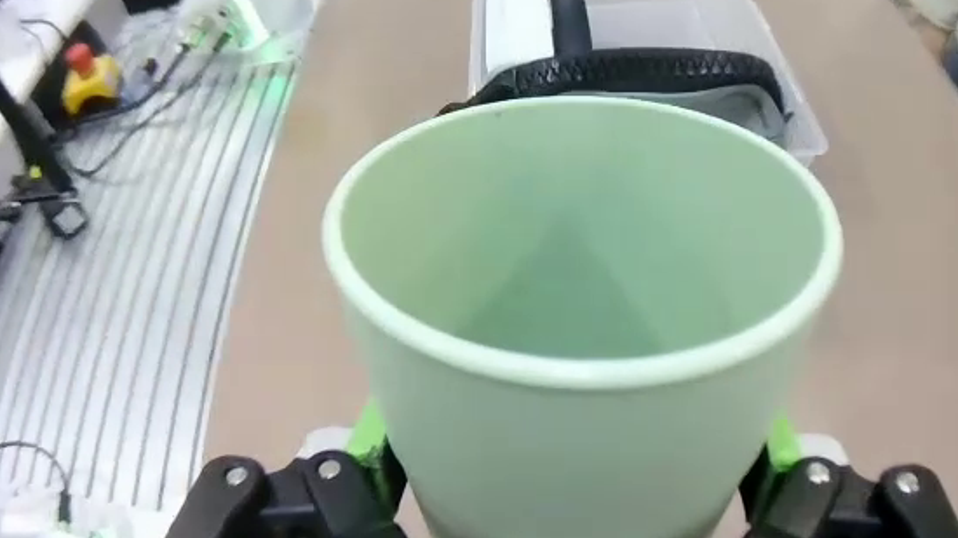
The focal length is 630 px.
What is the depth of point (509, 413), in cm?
6.6
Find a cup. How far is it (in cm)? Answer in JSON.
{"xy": [579, 317], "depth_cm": 14.4}
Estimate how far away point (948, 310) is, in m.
0.345
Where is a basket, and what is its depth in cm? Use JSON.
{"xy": [791, 94], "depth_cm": 37.8}
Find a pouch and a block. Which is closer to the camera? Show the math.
Pouch: pixel (626, 77), depth ≈ 36.0 cm
Block: pixel (514, 13), depth ≈ 45.2 cm
Comparison: 36.0 < 45.2
Closer to the camera: pouch
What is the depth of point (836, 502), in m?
0.088
